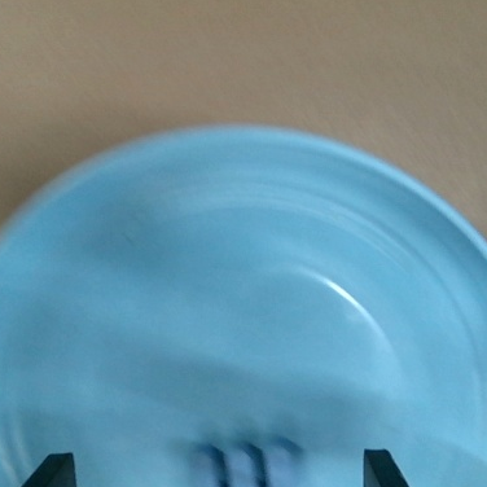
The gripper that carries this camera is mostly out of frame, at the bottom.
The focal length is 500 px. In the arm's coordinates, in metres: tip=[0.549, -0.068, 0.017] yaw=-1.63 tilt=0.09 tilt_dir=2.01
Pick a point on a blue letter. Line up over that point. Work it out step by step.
Blue letter: at (248, 468)
Spot straight below the gripper: (226, 442)
Gap right in the image ≈ 0.008 m
Gap up in the image ≈ -0.009 m
Image right, in the arm's axes = (cos(yaw), sin(yaw)) = (cos(-1.63), sin(-1.63)) = (-0.059, -0.998)
Image up, in the arm's axes = (-sin(yaw), cos(yaw)) = (0.998, -0.059)
Move = gap right × image right + gap up × image up = 0.008 × (-0.059, -0.998) + (-0.009) × (0.998, -0.059) = (-0.009, -0.007) m
New position = tip + move = (0.549, -0.068) + (-0.009, -0.007) = (0.540, -0.075) m
Length of the move = √((-0.009)² + (-0.007)²) = 0.011 m
Lined up already (within 0.02 m)? 0.011 < 0.02, so yes
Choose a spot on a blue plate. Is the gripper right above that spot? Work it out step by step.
Blue plate: at (457, 334)
Spot straight below the gripper: (226, 442)
Gap right in the image ≈ 0.077 m
Gap up in the image ≈ 0.043 m
Image right, in the arm's axes = (cos(yaw), sin(yaw)) = (cos(-1.63), sin(-1.63)) = (-0.059, -0.998)
Image up, in the arm's axes = (-sin(yaw), cos(yaw)) = (0.998, -0.059)
Move = gap right × image right + gap up × image up = 0.077 × (-0.059, -0.998) + 0.043 × (0.998, -0.059) = (0.038, -0.079) m
New position = tip + move = (0.549, -0.068) + (0.038, -0.079) = (0.587, -0.147) m
Length of the move = √(0.038² + (-0.079)²) = 0.088 m
Lined up (within 0.02 m)? 0.088 ≥ 0.02, so no
